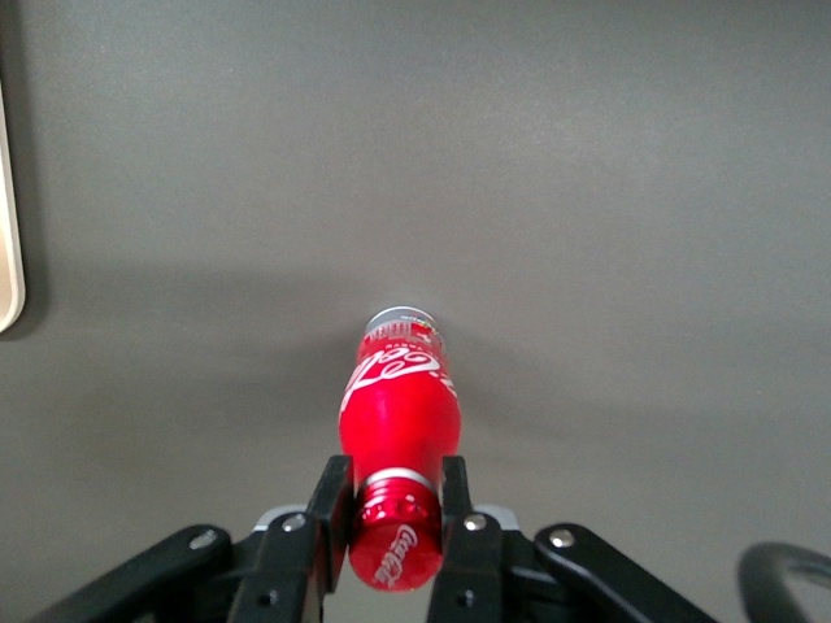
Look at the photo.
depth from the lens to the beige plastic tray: 11.3 inches
